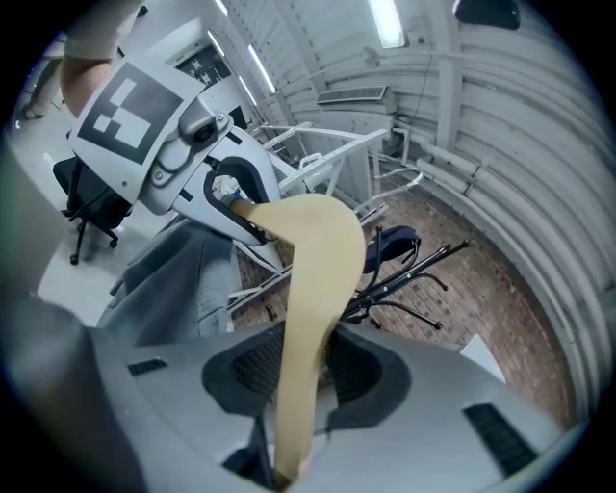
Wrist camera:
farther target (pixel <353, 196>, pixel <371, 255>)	pixel <353, 196>
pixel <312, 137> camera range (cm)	101.7
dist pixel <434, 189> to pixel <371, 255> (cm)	126.5
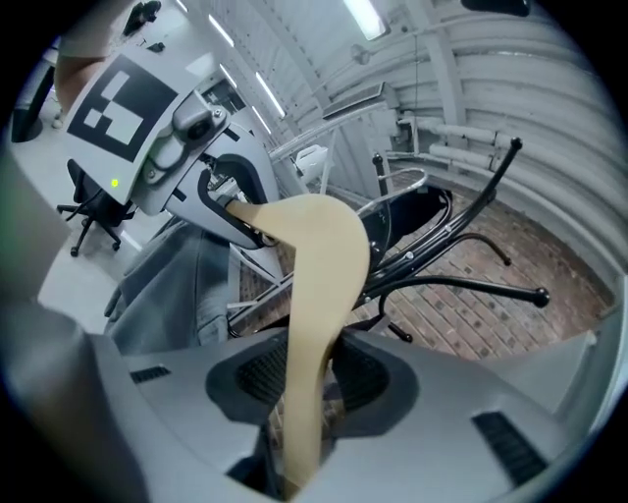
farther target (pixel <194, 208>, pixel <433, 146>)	pixel <433, 146>
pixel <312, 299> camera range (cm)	9.0
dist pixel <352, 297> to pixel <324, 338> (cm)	3.0
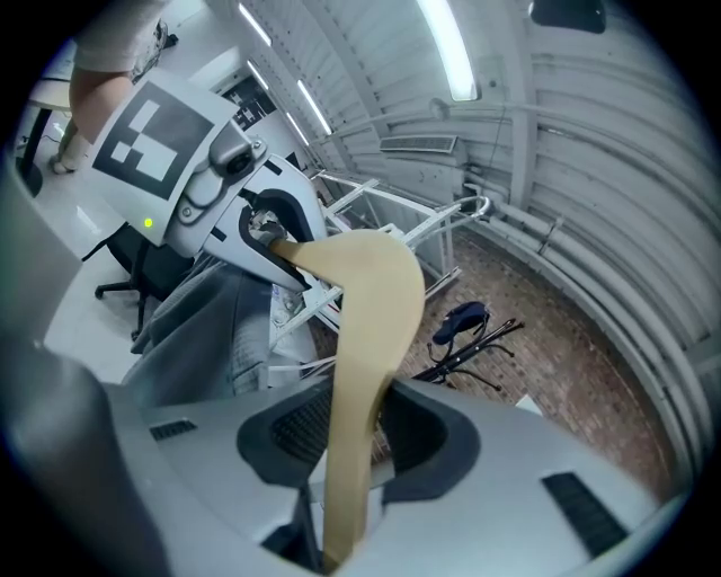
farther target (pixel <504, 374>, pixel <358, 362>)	pixel <504, 374>
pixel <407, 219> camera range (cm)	112.2
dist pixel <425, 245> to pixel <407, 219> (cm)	25.1
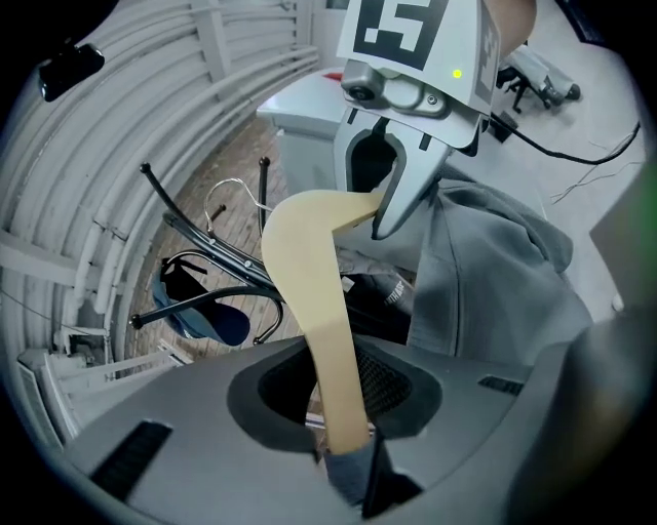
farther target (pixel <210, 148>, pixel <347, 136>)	pixel <210, 148>
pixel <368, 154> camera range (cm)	12.4
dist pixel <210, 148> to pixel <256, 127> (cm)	42.8
